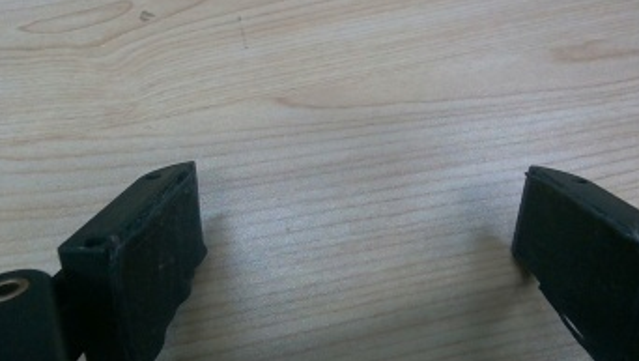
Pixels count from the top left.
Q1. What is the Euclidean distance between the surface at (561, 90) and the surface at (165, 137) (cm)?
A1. They're about 14.5 cm apart.

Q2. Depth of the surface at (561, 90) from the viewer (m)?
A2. About 0.150 m from the camera.

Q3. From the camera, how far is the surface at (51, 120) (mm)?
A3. It's roughly 141 mm from the lens.

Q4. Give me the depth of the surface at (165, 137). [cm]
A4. Maybe 14.0 cm.

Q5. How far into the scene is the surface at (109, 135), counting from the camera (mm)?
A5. 136 mm.

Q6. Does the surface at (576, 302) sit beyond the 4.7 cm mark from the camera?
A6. Yes

